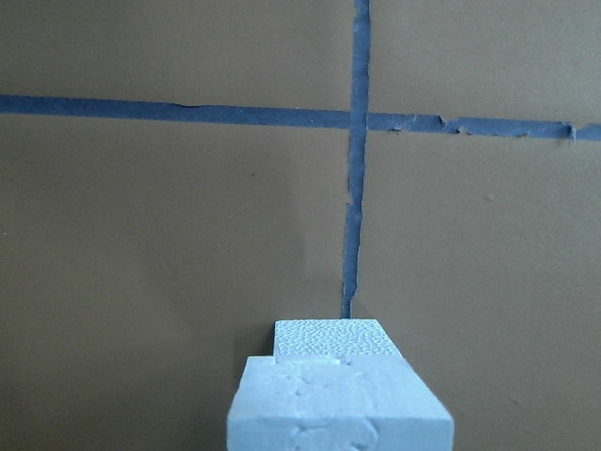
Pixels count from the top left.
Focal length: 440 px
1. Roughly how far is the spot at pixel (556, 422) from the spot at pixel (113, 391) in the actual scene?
270 millimetres
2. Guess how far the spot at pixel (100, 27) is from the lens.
237 millimetres
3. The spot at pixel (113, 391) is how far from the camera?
254 millimetres
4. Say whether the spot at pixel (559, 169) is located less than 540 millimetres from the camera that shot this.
yes
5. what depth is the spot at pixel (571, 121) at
255 millimetres
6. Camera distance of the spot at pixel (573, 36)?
251 millimetres
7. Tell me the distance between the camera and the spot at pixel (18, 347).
248 millimetres
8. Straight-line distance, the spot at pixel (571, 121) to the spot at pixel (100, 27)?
272 millimetres
